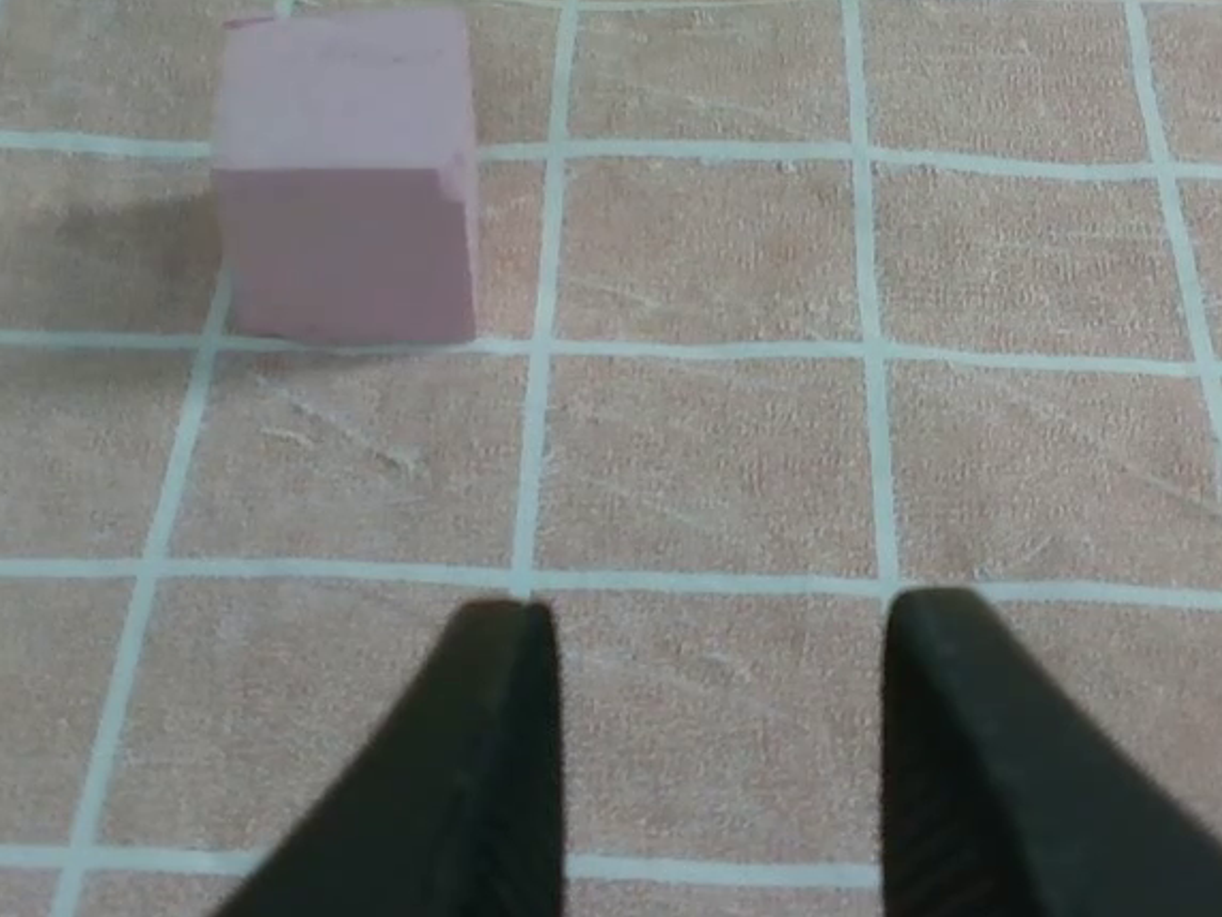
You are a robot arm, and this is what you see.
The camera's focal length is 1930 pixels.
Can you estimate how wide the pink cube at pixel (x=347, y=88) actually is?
Around 3 cm across.

